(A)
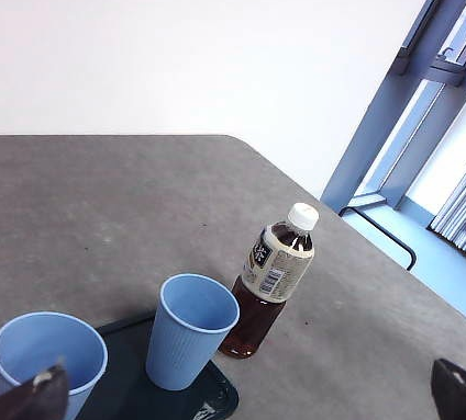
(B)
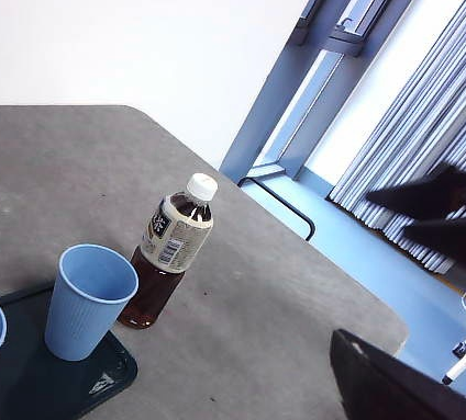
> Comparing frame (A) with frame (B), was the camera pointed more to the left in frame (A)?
Yes
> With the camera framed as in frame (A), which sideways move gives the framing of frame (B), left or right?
Right
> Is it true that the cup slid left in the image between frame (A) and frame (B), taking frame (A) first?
Yes
